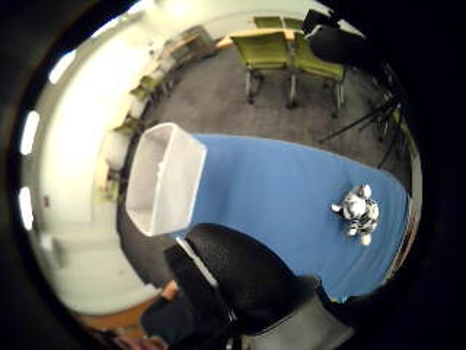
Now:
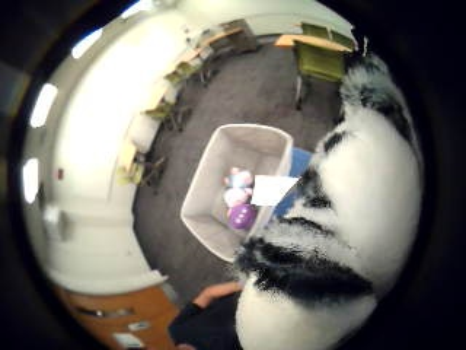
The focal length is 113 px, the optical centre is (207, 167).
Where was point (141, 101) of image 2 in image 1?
[110, 119]
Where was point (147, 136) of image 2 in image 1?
[119, 152]
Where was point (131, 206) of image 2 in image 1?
[115, 225]
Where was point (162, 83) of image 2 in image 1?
[127, 99]
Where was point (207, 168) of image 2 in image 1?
[139, 167]
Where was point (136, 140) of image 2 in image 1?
[108, 158]
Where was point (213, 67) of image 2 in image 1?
[175, 77]
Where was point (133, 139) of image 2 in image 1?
[106, 157]
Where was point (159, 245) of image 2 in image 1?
[147, 258]
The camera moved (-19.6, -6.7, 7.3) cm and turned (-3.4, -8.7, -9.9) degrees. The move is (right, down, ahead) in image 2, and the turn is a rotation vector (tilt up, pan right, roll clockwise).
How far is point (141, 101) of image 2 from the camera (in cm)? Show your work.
In image 1: (110, 119)
Lens distortion: too large to triangulate
Estimated depth ≈ 195.1 cm
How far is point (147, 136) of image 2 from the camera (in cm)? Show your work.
In image 1: (119, 152)
Lens distortion: too large to triangulate
Estimated depth ≈ 225.2 cm
